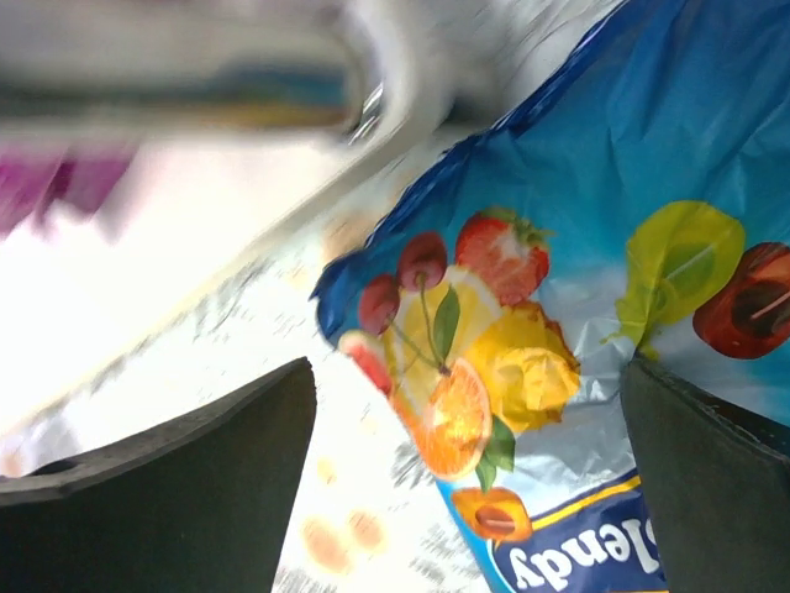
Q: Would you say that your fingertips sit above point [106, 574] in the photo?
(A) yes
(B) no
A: (A) yes
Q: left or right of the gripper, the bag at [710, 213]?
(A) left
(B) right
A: (B) right
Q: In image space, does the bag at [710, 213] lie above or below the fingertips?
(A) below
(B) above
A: (B) above
